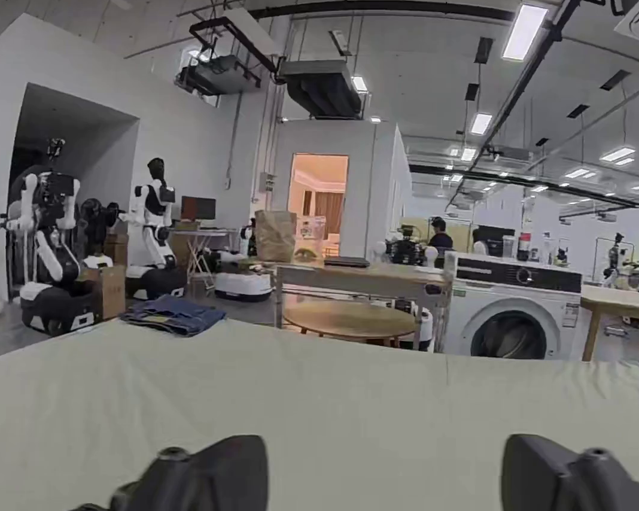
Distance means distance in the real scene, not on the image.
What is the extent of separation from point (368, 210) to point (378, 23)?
382.2cm

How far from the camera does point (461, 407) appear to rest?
22.87 inches

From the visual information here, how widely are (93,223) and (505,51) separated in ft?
18.64

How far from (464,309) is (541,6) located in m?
3.36

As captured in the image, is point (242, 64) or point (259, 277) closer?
point (259, 277)

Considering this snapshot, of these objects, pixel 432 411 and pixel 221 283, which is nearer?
pixel 432 411

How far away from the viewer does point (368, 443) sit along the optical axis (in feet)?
1.52

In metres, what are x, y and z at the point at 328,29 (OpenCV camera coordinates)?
(0.004, -4.718, 6.174)

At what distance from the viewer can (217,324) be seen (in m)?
1.06

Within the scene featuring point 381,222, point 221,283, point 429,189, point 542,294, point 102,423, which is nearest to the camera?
point 102,423

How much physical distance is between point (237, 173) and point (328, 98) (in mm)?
2147

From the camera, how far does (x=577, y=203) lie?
6833 millimetres

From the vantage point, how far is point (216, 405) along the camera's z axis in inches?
21.52

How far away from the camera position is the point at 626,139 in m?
5.52

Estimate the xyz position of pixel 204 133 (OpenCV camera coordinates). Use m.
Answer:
(-2.107, -2.187, 5.783)

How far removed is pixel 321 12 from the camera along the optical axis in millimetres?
5562

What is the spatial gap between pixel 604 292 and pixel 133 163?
17.819 feet

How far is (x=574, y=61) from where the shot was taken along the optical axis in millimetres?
5078

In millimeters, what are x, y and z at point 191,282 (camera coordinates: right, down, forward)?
(-1767, 345, 4527)

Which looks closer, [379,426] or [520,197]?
[379,426]

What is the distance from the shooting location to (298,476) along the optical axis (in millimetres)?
381

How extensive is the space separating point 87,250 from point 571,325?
16.756 feet

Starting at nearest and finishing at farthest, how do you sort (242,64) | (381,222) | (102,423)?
(102,423), (242,64), (381,222)
